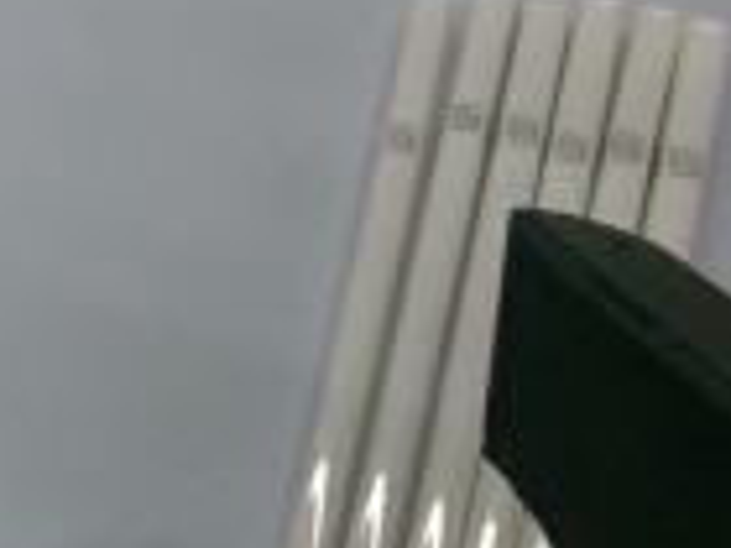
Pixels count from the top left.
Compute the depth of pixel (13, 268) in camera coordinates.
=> 18.3cm
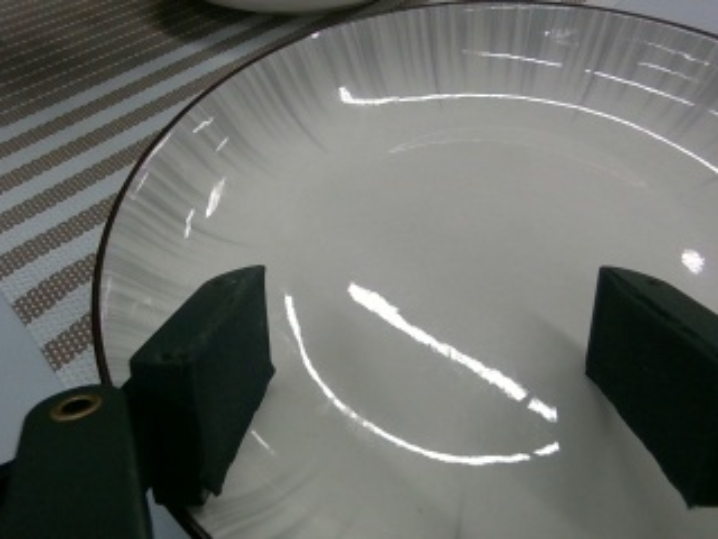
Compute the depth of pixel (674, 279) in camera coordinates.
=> 11.6cm
